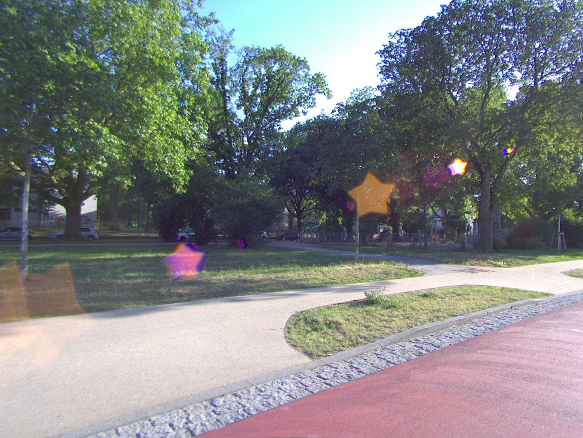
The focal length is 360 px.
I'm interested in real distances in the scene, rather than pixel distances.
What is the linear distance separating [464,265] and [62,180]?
2633 centimetres

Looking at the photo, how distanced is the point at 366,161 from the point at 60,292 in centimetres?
907

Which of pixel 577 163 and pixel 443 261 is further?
pixel 577 163

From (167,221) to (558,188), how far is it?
27.7 m

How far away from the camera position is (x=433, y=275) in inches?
457

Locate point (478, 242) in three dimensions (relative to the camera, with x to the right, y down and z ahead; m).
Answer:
(9.89, 1.22, 18.88)

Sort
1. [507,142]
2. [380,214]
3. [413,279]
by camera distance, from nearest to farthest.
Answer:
1. [413,279]
2. [507,142]
3. [380,214]

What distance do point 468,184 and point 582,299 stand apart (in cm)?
1495

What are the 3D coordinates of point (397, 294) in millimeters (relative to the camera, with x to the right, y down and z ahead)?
(2432, 1653, 8172)

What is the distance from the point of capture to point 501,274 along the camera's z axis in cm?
1231

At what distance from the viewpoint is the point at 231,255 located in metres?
16.6

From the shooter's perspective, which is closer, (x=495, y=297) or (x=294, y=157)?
(x=495, y=297)

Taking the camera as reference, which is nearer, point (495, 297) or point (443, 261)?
point (495, 297)

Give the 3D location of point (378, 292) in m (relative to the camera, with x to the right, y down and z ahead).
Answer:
(1.92, 1.56, 7.88)

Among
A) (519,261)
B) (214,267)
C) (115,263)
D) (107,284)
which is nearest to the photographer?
(107,284)

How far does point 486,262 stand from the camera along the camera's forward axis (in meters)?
15.6

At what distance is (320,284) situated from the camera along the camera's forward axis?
9.47 m

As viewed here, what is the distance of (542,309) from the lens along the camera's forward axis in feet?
23.2

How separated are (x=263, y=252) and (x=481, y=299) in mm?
12669

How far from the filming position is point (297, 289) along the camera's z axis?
8.84m

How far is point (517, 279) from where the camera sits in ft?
37.0

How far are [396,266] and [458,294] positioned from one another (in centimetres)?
455

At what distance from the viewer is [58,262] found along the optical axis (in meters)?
12.9
